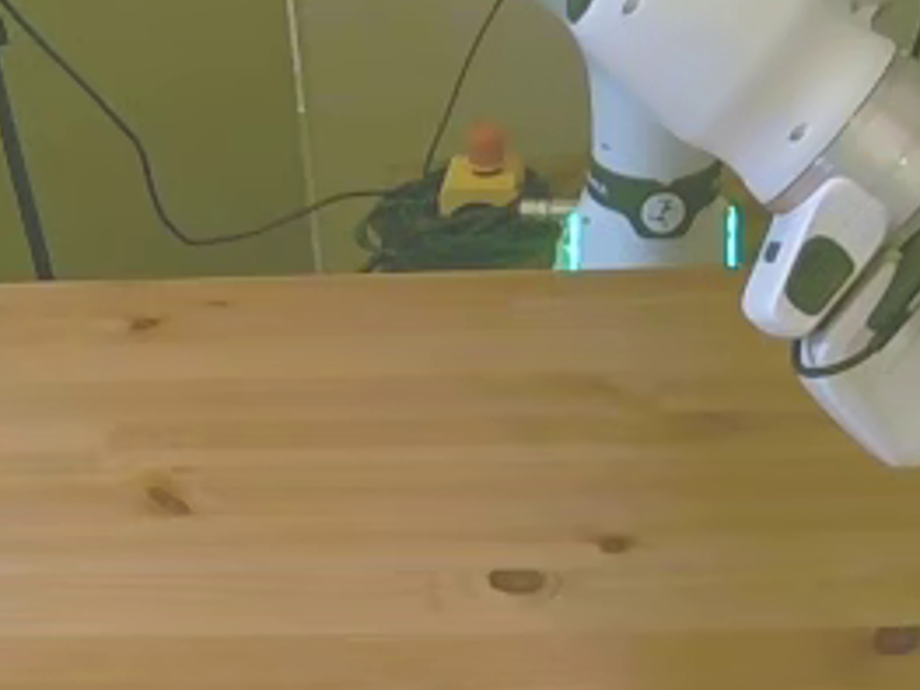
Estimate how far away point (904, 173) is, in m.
0.561
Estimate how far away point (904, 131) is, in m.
0.561
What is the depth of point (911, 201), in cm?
56.5
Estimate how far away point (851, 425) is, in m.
0.593
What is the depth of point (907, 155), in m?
0.561
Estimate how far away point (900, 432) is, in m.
0.595
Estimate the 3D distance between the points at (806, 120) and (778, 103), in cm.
1.3
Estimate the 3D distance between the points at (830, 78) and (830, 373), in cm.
12.2
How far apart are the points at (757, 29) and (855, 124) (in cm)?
5.5
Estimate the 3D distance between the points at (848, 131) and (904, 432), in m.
0.132
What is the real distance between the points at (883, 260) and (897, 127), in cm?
5.6
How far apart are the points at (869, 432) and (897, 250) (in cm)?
7.8
